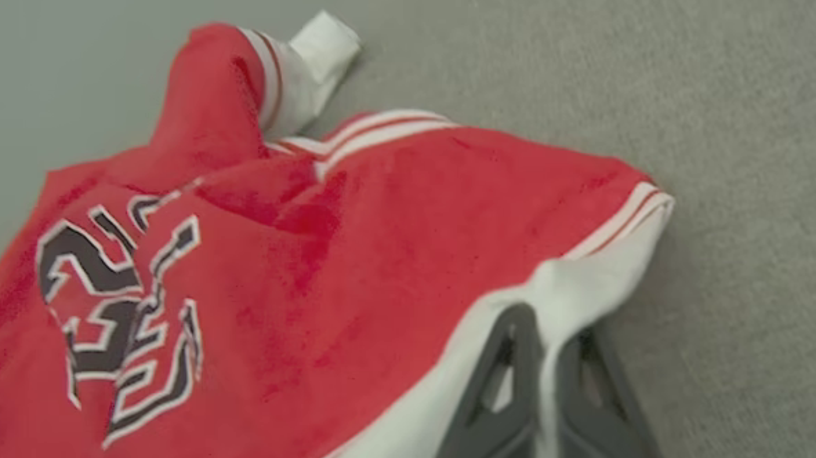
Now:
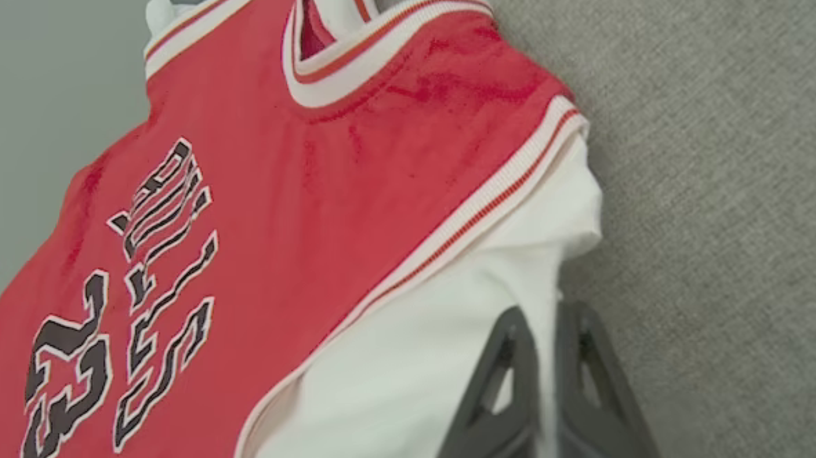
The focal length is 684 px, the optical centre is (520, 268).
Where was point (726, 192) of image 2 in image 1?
out of view
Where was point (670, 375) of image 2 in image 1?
out of view
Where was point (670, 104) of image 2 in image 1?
out of view
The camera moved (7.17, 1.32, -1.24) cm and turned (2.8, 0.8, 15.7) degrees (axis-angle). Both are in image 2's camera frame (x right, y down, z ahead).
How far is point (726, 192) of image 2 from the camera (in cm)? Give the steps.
In image 1: out of view, so can't triangulate
Depth ≈ 15.5 cm
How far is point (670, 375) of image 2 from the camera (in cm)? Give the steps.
In image 1: out of view, so can't triangulate
Depth ≈ 15.0 cm
